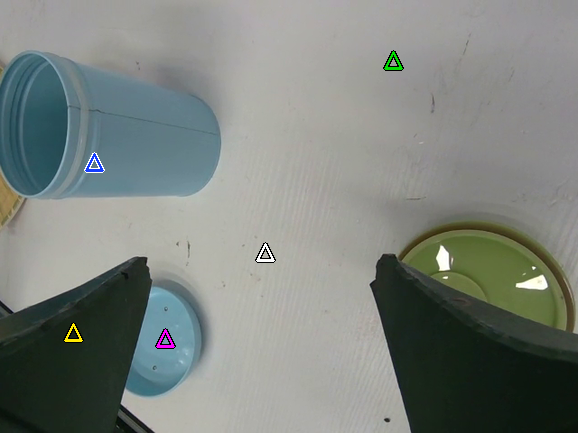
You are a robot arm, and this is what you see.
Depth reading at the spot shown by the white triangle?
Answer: 0.356m
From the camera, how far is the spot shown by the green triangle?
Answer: 0.294m
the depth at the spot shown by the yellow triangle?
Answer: 0.086m
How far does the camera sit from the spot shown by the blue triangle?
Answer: 0.263m
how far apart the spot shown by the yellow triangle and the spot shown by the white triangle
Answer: 0.271m
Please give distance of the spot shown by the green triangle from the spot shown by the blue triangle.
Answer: 0.228m
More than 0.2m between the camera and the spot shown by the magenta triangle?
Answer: yes
